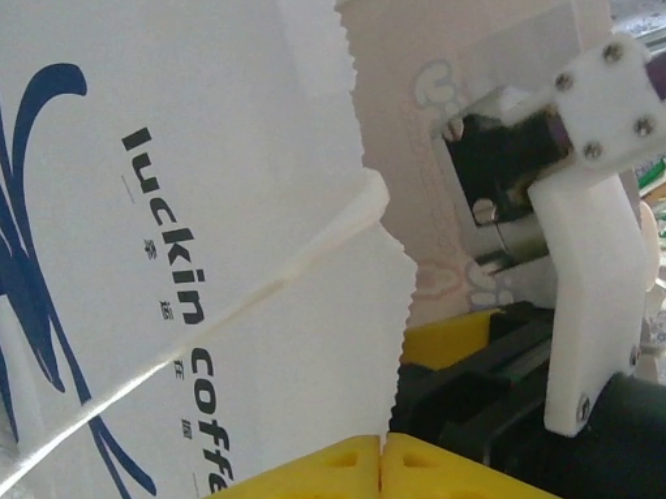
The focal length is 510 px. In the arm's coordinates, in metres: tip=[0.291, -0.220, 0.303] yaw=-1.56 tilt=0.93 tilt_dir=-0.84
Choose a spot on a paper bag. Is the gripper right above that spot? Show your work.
Paper bag: pixel (144, 220)
Spot straight below the gripper: (271, 435)
Gap right in the image ≈ -0.018 m
Gap up in the image ≈ 0.053 m
Image right, in the arm's axes = (cos(yaw), sin(yaw)) = (cos(-1.56), sin(-1.56)) = (0.011, -1.000)
Image up, in the arm's axes = (-sin(yaw), cos(yaw)) = (1.000, 0.011)
Move = gap right · image right + gap up · image up = -0.018 · (0.011, -1.000) + 0.053 · (1.000, 0.011) = (0.053, 0.019) m
New position = tip + move = (0.291, -0.220) + (0.053, 0.019) = (0.344, -0.201) m
Length of the move = √(0.053² + 0.019²) = 0.056 m
Lined up (within 0.02 m)? 0.056 ≥ 0.02, so no
